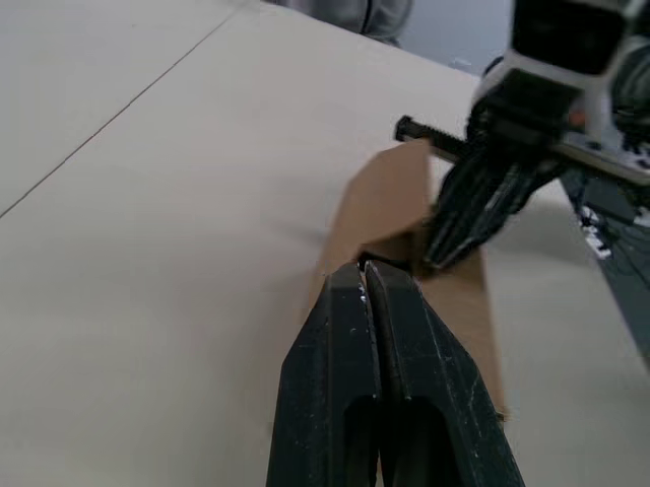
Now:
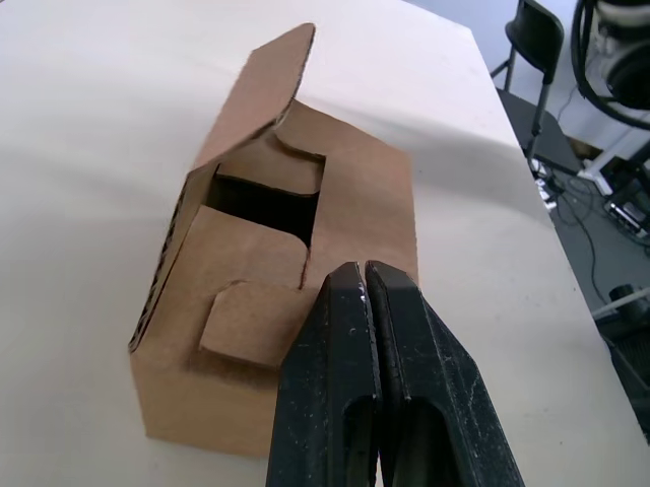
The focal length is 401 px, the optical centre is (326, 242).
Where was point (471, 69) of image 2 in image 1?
hidden
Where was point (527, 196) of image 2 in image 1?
[576, 248]
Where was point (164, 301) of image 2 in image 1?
hidden
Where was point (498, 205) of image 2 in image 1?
[547, 256]
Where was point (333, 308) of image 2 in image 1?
on the gripper
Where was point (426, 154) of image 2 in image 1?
hidden
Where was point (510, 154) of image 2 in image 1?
[559, 208]
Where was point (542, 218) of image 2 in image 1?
[591, 270]
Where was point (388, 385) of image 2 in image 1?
on the gripper
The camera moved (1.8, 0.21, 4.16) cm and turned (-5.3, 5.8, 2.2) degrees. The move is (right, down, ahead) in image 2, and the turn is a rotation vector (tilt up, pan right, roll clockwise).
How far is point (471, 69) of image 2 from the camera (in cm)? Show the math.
Match in image 1: hidden, so can't triangulate
Depth by eye ≈ 47.6 cm
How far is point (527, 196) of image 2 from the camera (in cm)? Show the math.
Match in image 1: (576, 248)
Lens distortion: small
Without the rotation = (576, 248) rotated by (5.3, -5.8, -2.2) degrees = (523, 203)
Parallax in y = 203 − 196 = 7 px, too small to triangulate
Depth by eye ≈ 31.8 cm
